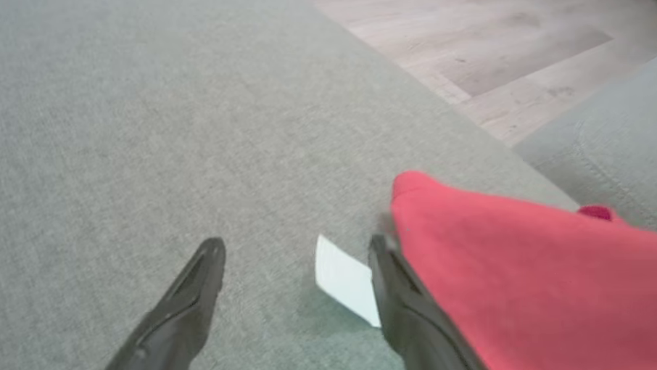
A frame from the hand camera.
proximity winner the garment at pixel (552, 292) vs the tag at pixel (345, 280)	garment
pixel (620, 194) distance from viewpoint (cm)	34.8
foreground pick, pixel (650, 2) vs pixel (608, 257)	pixel (608, 257)
